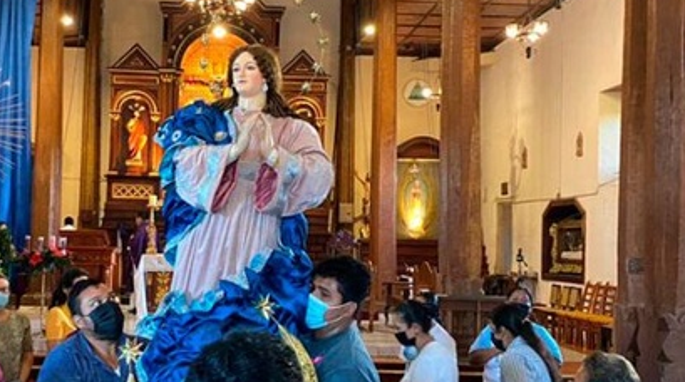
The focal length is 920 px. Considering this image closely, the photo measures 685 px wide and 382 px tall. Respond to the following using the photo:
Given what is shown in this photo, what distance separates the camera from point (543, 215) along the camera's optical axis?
58.9 feet

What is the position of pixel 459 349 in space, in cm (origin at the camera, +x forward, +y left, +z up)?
(930, -116, -159)

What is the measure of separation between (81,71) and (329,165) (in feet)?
52.2

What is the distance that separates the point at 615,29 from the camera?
14.8 meters

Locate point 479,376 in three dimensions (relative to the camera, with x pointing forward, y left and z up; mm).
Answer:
(7037, -1033, -1407)

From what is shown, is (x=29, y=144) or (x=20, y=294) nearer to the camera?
(x=20, y=294)

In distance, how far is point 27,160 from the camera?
14.9m

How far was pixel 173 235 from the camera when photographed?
284 cm

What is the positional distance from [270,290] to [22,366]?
11.8ft

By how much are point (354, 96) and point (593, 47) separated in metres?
4.79

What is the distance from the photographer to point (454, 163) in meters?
9.83

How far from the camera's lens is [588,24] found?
16099mm

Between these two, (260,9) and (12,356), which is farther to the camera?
(260,9)

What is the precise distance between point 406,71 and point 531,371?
1726 centimetres

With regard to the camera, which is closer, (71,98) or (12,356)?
(12,356)

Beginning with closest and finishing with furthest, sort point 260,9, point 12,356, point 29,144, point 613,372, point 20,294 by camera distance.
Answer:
1. point 613,372
2. point 12,356
3. point 20,294
4. point 29,144
5. point 260,9

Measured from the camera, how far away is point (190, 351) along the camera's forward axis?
2.58 meters

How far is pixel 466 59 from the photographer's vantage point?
32.5ft

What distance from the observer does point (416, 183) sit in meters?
19.9

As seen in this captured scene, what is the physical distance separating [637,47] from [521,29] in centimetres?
651

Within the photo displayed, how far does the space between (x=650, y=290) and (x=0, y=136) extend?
1147cm

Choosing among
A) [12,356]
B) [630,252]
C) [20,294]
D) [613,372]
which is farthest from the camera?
[20,294]

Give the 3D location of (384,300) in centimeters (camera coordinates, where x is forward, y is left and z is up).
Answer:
(1232, -55, -147)
